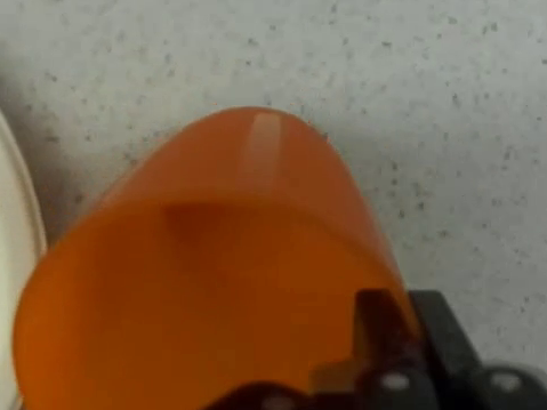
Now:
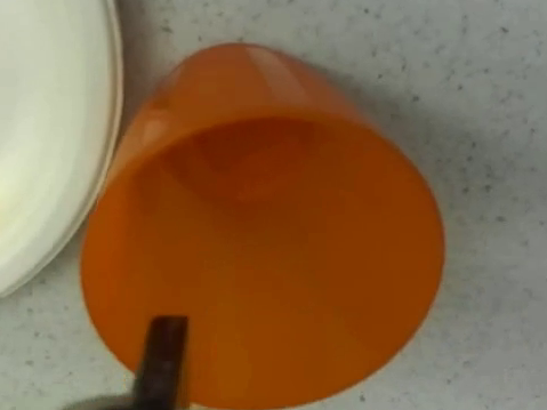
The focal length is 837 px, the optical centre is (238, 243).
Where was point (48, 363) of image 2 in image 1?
out of view
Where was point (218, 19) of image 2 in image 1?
[105, 114]
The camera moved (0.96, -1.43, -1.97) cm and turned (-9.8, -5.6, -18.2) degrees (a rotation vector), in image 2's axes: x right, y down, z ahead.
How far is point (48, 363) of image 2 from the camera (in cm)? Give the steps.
Match in image 1: out of view, so can't triangulate
Depth by eye ≈ 29.0 cm
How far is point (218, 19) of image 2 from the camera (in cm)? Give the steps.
Match in image 1: (105, 114)
Lens distortion: small
Corrected for the turn = (105, 114) rotated by (9.8, 5.6, 18.2) degrees = (254, -58)
Disparity in y = -58 - 19 = -77 px
Pixels from centre = -58 - 243 = -301 px
Depth = (focal length × move down - pixels from centre × move ahead) / disparity = (837 × (-1.43) - (-301) × (-1.97)) / (-77) = (-1196.91 - 592.97) / (-77) = -1789.88 / (-77) = 23.2 cm
